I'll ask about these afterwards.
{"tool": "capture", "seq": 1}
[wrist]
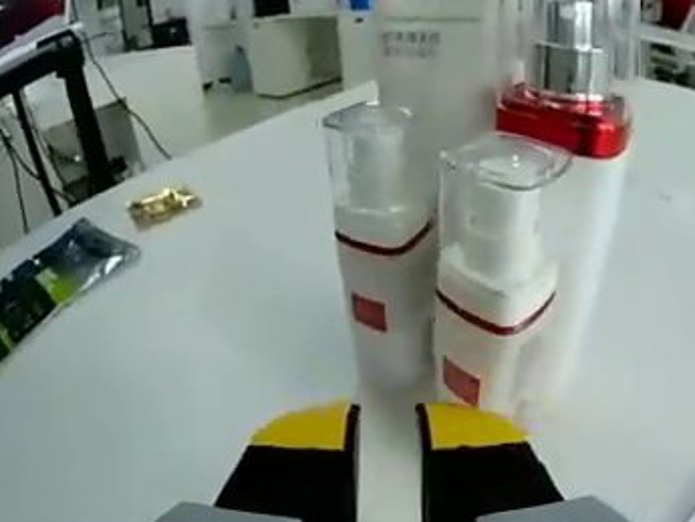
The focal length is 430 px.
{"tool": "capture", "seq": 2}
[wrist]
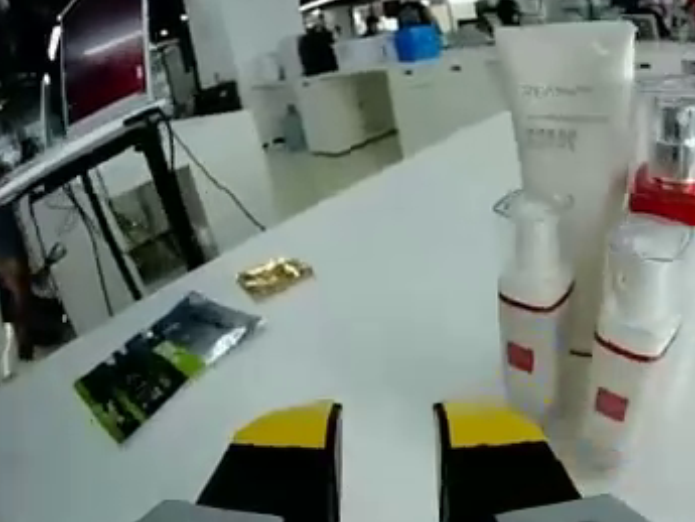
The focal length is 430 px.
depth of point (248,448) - 8.2cm
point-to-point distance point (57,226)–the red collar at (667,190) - 182.6cm
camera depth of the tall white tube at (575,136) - 14.2cm
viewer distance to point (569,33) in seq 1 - 8.6cm
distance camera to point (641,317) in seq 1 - 19.0cm
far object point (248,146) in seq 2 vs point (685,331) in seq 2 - Point (248,146) in seq 2
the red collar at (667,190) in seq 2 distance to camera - 11.5cm
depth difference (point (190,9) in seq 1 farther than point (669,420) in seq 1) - 342.5cm
